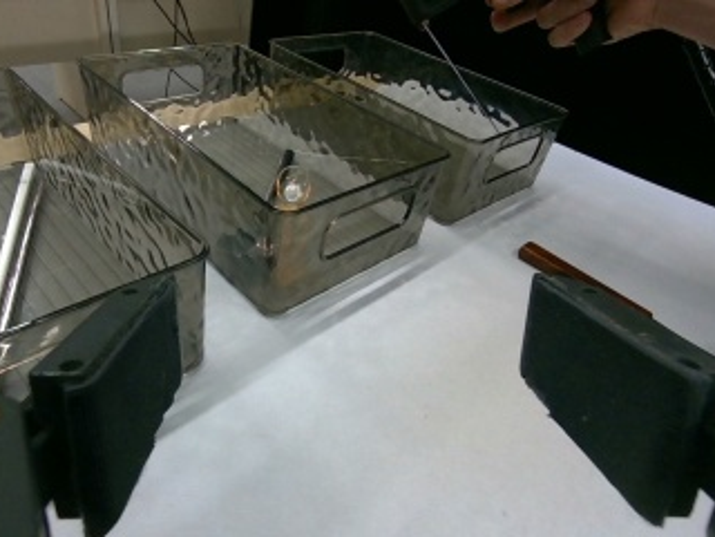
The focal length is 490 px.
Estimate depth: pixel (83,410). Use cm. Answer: It's roughly 5.9 centimeters from the lens.
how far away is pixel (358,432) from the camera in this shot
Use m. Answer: Close to 0.244 meters.
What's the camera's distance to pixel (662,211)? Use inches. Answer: 20.0 inches.
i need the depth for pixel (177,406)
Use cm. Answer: Estimated at 23.4 centimeters.
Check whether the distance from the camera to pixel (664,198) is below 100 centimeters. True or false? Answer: true
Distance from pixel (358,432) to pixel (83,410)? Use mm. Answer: Around 198 millimeters.
